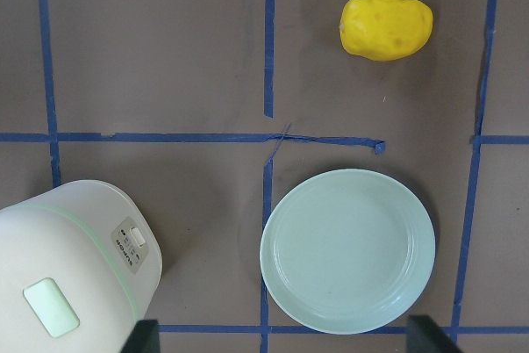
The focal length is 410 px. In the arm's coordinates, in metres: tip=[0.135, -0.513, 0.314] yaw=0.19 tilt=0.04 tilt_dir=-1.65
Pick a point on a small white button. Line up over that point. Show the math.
Small white button: pixel (136, 232)
Where the gripper would land: (264, 192)
Gap right in the image ≈ -0.129 m
Gap up in the image ≈ -0.026 m
Image right, in the arm's axes = (cos(yaw), sin(yaw)) = (cos(0.19), sin(0.19)) = (0.982, 0.189)
Image up, in the arm's axes = (-sin(yaw), cos(yaw)) = (-0.189, 0.982)
Move = gap right × image right + gap up × image up = -0.129 × (0.982, 0.189) + (-0.026) × (-0.189, 0.982) = (-0.122, -0.050) m
Target = tip + move = (0.135, -0.513) + (-0.122, -0.050) = (0.013, -0.563) m
Length of the move = √((-0.122)² + (-0.050)²) = 0.132 m
Lined up before the move (within 0.02 m)? 0.132 ≥ 0.02, so no
